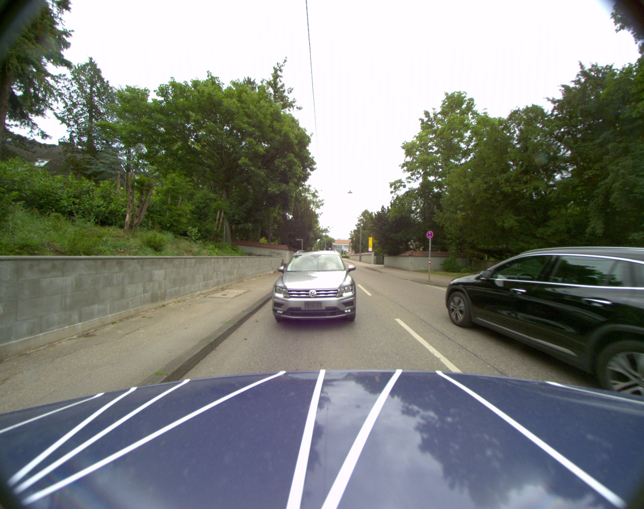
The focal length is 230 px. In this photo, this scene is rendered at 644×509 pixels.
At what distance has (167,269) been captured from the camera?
568 cm

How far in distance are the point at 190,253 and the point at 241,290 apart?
9.72 ft

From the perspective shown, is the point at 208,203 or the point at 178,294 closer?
the point at 178,294

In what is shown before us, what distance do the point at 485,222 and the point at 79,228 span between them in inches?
722

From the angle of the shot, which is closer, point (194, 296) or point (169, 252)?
point (194, 296)

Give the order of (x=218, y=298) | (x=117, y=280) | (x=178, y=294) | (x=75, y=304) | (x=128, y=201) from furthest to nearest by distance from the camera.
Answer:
(x=128, y=201) → (x=218, y=298) → (x=178, y=294) → (x=117, y=280) → (x=75, y=304)

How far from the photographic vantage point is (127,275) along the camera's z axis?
14.7 feet

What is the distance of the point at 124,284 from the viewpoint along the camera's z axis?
443cm

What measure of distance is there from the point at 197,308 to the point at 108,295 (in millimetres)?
2168

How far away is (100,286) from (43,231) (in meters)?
3.37

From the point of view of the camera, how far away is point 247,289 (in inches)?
374

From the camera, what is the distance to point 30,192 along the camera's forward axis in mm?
5955

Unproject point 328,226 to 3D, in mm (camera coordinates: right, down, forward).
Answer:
(861, -5188, 38330)

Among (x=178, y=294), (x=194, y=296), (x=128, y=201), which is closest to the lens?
(x=178, y=294)

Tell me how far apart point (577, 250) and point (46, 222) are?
20.3 metres

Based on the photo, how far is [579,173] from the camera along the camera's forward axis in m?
10.1

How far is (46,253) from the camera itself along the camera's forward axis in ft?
15.0

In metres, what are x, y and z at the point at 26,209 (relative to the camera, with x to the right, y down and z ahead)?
(-7.71, -1.23, 5.89)

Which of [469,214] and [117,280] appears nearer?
[117,280]

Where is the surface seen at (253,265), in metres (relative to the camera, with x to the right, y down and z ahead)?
(-3.90, 0.45, 12.53)

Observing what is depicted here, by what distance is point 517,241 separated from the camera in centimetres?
1311

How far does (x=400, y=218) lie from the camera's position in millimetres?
23709

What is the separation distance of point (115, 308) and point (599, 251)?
18947 mm
